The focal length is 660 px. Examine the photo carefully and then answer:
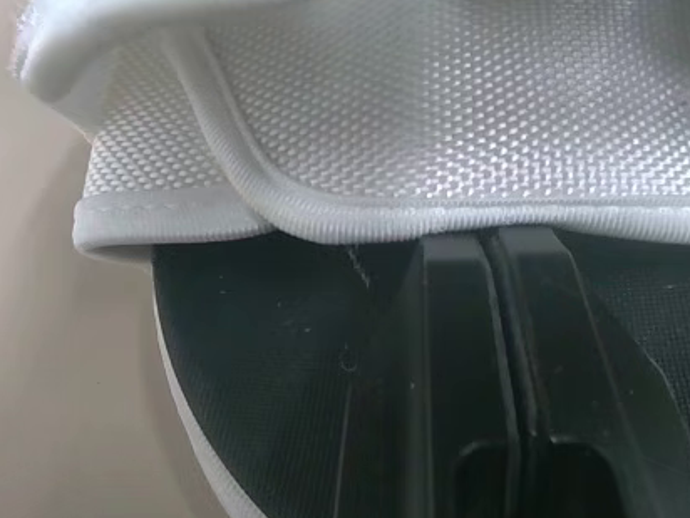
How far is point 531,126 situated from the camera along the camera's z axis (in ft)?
0.294

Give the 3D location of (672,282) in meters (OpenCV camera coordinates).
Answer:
(0.048, 0.004, 0.091)

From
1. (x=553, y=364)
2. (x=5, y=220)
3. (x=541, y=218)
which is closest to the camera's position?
(x=553, y=364)

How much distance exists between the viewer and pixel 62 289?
13.3 cm

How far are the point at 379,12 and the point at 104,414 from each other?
7.7 cm

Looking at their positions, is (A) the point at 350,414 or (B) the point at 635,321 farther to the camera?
(B) the point at 635,321

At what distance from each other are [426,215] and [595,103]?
0.031 m

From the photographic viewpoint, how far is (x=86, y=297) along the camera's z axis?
0.426 feet

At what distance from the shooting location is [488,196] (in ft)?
0.279

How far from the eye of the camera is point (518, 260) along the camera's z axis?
0.239ft

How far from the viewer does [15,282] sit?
13.7 cm

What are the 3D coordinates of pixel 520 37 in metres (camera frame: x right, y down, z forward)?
(0.026, -0.033, 0.095)

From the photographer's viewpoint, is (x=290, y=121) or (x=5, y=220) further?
(x=5, y=220)

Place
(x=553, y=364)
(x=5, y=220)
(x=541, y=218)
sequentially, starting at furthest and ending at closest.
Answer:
(x=5, y=220)
(x=541, y=218)
(x=553, y=364)

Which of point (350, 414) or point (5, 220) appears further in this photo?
point (5, 220)

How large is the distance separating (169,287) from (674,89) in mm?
83

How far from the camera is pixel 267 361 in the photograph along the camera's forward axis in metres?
0.097

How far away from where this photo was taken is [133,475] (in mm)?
104

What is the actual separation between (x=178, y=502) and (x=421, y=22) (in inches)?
3.08

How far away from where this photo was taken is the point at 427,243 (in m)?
0.080

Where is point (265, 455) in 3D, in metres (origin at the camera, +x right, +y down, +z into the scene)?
(-0.010, 0.026, 0.092)
